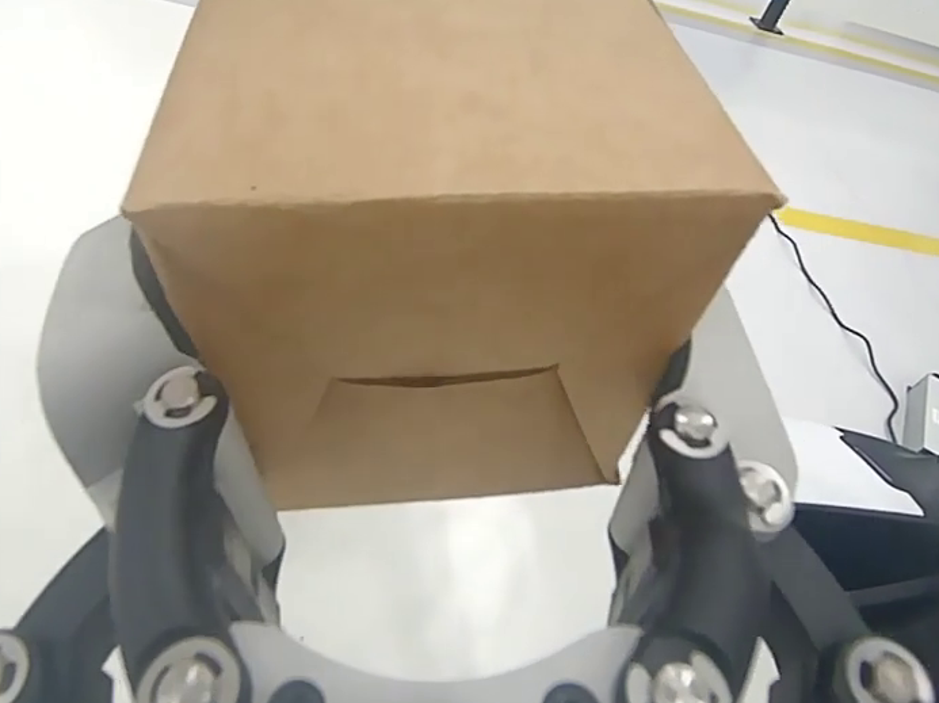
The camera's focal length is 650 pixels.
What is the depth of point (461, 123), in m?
0.09
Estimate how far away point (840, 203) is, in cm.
200.2
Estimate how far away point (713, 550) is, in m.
0.07
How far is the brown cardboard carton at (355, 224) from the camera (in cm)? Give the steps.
Physical span ~ 7.9 cm
Opposite edges: (130, 224), (760, 224)
Span in the image = 760 - 130 = 630 px
Depth = focal length * physical span / span in the image = 650 * 7.9 / 630 = 8.2 cm
